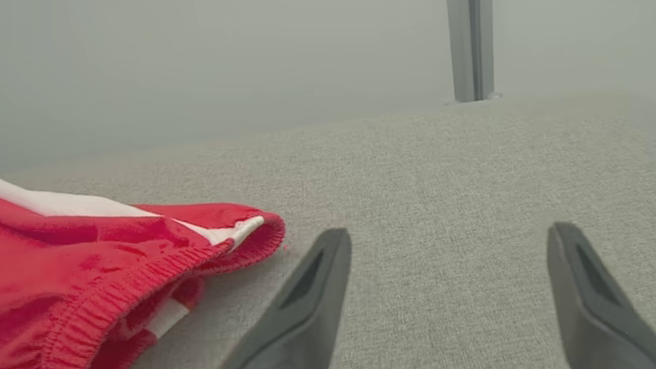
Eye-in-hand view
lens-to-spot at 464,119 distance - 40.3 centimetres
camera-nearest of the spot at 436,287 and the spot at 30,12 - The spot at 436,287
the spot at 585,32 compared to the spot at 501,332, nearer - The spot at 501,332
measured depth of the spot at 402,97 - 72.0 centimetres
depth reading for the spot at 253,109 - 73.5 centimetres
